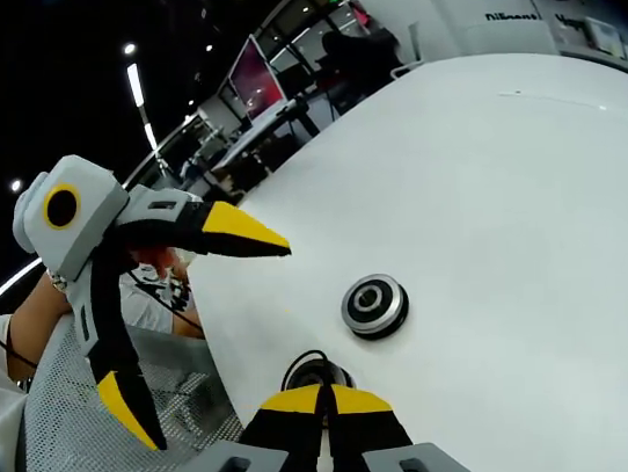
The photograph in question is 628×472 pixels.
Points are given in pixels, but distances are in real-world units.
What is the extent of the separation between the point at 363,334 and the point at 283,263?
14.9 cm

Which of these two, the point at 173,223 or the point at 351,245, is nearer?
the point at 173,223

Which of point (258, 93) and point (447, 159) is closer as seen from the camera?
point (447, 159)

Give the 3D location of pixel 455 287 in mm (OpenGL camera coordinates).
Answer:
(92, -31, -137)

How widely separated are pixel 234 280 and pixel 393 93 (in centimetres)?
64.9

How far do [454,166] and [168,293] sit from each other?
0.703 metres

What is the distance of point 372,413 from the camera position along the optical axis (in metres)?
0.069

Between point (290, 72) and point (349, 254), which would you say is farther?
point (290, 72)

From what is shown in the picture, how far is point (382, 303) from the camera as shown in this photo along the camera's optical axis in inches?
5.53

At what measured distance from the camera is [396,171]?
277 mm

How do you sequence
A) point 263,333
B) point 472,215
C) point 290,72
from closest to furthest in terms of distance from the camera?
point 472,215 < point 263,333 < point 290,72

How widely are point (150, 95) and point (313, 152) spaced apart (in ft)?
13.499

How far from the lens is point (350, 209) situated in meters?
0.273

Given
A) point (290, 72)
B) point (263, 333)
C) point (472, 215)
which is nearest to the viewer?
point (472, 215)

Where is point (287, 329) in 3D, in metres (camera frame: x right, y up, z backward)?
(-0.023, -0.079, -0.196)

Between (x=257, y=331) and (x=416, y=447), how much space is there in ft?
0.638

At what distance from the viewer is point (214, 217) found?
0.406 ft

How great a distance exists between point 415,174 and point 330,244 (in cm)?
12.2

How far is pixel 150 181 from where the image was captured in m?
4.136

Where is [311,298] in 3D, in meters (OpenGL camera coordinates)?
(-0.003, -0.054, -0.207)

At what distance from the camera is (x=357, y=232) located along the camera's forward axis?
9.28 inches

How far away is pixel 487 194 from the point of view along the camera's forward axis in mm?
172

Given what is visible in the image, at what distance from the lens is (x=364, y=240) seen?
222mm
